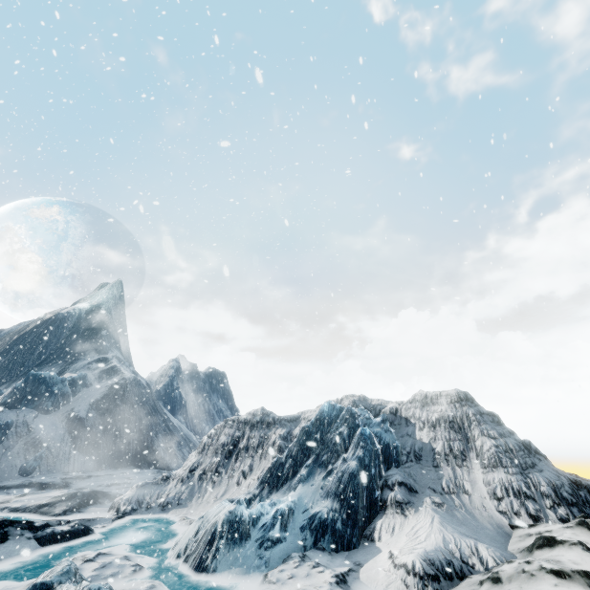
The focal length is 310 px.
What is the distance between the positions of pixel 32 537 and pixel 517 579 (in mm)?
15225

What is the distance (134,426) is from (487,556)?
37.5m

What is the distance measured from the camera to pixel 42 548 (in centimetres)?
1096

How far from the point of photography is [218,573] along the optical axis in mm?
8795

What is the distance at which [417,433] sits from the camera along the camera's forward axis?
15227mm

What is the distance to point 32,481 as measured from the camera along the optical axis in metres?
22.4

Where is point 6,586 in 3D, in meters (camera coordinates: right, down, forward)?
(-7.61, 7.70, 8.23)

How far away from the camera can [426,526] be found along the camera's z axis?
9.93 m

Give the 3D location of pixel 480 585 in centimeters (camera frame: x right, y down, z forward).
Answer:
(423, 663, 698)

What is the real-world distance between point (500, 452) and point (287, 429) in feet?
38.1

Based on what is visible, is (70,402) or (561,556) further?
(70,402)

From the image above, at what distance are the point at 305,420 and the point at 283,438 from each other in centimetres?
214

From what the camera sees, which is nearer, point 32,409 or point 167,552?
point 167,552

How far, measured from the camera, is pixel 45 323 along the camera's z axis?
5218 centimetres

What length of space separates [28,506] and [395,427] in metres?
20.1

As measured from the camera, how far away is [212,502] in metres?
16.0

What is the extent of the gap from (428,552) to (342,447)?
631 centimetres

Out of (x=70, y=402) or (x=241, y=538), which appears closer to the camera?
(x=241, y=538)

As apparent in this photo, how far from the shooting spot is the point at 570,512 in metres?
10.2

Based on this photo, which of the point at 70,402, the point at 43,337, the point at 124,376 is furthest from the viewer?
the point at 43,337

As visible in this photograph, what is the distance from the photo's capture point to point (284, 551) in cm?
966

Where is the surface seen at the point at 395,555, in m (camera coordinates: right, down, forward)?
(2.94, 7.60, 8.96)

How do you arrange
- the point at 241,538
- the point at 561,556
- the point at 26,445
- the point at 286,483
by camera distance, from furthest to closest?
the point at 26,445, the point at 286,483, the point at 241,538, the point at 561,556
